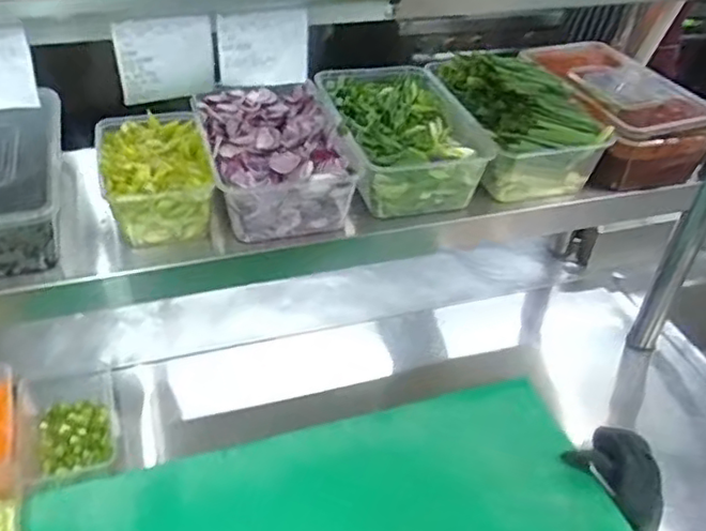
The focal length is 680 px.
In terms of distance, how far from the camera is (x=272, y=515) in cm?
83.7

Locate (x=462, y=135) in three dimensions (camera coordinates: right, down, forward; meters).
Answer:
(0.138, -0.163, 0.857)

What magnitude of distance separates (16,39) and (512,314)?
0.941 metres

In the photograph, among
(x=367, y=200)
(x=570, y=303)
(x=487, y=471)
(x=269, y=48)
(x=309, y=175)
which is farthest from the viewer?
(x=570, y=303)

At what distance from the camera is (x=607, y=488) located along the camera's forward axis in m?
0.874

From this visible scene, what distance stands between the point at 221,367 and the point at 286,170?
1.582 feet

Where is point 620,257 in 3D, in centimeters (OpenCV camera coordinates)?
(50.4, -1.5, 128.5)

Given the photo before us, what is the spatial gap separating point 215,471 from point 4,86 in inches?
20.25

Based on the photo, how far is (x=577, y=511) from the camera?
863 millimetres

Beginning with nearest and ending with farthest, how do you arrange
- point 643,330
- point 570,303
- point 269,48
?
point 269,48 → point 643,330 → point 570,303

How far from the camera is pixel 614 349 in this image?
1196 millimetres

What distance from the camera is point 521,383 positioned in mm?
991

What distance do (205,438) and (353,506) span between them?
0.804 ft

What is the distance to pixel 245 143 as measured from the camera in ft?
2.638

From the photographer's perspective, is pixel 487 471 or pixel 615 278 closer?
pixel 487 471

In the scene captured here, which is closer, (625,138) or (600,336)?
(625,138)

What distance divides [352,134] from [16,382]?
0.556m

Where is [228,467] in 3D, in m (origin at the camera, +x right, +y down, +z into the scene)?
(-0.156, 0.253, 0.856)

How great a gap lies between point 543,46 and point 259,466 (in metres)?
0.720

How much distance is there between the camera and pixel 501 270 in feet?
4.123

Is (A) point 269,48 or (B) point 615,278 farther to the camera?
(B) point 615,278

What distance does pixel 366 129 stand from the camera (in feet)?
2.785

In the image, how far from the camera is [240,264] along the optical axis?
73.4 centimetres
